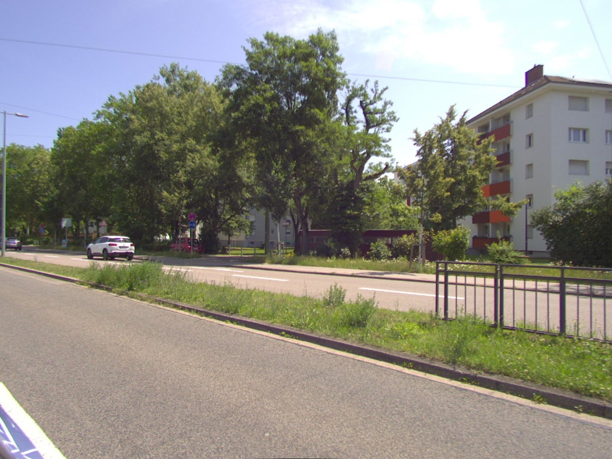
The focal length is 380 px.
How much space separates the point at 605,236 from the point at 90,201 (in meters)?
46.4

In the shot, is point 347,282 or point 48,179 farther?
point 48,179

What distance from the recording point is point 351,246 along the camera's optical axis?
2671cm

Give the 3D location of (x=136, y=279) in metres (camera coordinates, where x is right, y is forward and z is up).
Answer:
(-4.20, 9.39, -1.19)

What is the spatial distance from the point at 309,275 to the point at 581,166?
2948cm

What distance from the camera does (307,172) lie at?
30237 mm

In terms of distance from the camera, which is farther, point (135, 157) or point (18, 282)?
point (135, 157)

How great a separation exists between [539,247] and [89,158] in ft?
160

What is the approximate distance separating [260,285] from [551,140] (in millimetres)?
31127

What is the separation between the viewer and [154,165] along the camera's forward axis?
4233cm

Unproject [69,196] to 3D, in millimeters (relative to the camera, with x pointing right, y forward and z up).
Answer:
(-33387, 53441, 4529)

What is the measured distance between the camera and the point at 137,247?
25172 millimetres

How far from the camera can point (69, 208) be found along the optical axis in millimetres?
50504

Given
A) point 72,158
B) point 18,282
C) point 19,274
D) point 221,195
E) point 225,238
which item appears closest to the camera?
point 18,282

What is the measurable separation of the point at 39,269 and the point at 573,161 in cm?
3830

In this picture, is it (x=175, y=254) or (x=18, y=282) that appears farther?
(x=175, y=254)

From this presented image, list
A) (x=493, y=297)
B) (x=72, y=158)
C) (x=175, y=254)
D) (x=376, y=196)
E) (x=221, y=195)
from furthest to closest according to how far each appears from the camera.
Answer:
(x=72, y=158)
(x=221, y=195)
(x=175, y=254)
(x=376, y=196)
(x=493, y=297)

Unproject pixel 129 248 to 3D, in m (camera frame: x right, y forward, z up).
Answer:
(-11.55, 24.91, -1.24)

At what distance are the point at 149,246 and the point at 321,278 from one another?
3238cm

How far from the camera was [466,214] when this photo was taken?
27331mm

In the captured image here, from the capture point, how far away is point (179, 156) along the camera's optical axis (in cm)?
3360

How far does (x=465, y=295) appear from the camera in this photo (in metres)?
9.76

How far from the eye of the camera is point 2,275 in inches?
556
